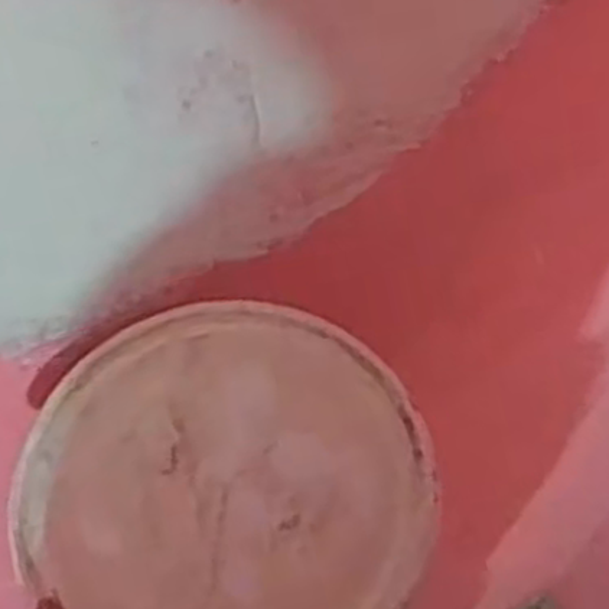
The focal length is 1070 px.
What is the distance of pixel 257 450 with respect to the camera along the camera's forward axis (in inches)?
18.58

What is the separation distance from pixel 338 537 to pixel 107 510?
0.10 meters

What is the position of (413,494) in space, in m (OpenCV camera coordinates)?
(0.047, 0.081, 0.456)

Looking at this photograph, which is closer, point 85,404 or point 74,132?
point 74,132

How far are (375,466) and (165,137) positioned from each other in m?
0.17

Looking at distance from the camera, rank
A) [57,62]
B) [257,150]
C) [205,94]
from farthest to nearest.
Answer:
[257,150], [205,94], [57,62]

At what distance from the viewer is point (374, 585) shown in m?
0.44

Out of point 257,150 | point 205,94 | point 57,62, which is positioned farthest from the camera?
point 257,150

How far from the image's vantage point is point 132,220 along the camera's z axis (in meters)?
0.46

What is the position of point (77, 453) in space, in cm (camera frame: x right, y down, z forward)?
(-10.1, 6.6, 47.5)

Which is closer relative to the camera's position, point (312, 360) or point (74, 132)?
point (74, 132)

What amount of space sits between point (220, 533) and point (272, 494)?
28 mm

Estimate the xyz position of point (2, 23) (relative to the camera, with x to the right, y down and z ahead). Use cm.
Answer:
(-9.5, -8.8, 34.2)

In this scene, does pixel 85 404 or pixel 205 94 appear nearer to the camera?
pixel 205 94

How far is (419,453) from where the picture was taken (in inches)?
18.24

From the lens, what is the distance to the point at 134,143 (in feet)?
1.38

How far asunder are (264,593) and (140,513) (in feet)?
0.21

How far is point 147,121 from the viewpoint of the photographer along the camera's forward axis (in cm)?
41.6

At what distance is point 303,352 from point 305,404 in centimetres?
2.6

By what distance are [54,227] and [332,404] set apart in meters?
0.14

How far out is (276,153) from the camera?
1.575 feet

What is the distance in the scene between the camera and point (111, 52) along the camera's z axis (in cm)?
37.8

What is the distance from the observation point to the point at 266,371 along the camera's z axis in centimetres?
48.9
